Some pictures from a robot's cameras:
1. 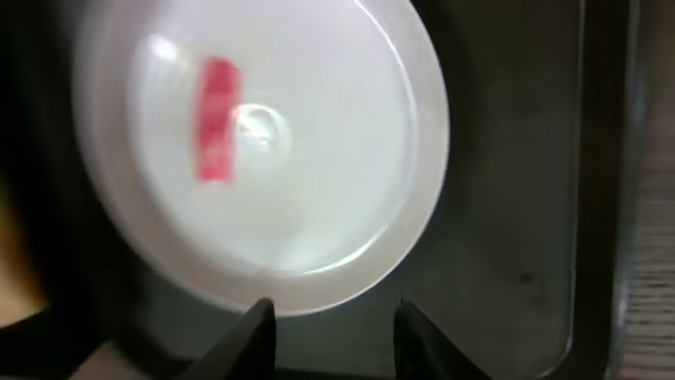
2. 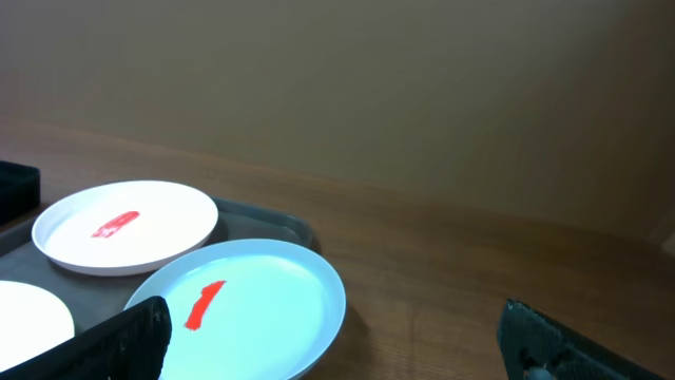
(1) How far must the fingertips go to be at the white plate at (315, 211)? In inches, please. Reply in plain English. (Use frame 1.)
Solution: Around 3.6 in, I'd say.
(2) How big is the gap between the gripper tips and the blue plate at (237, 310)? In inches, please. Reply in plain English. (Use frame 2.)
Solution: Approximately 9.7 in.
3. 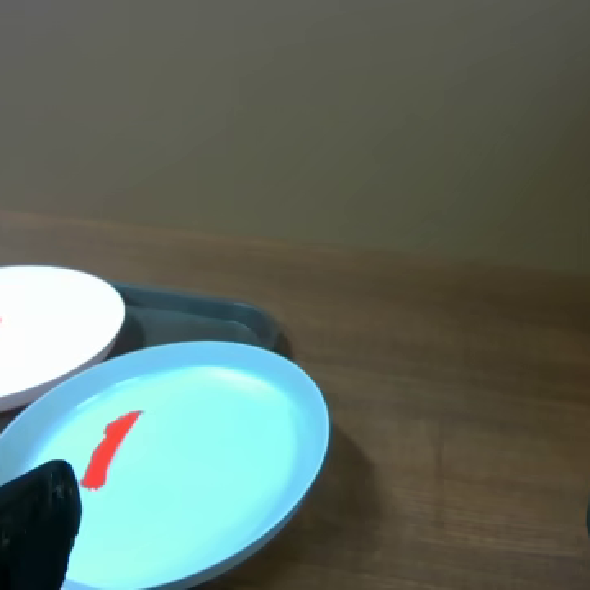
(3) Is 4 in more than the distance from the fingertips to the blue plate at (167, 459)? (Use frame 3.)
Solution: no
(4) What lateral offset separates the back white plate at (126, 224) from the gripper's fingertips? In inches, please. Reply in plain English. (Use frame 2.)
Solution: 9.8 in left, roughly.
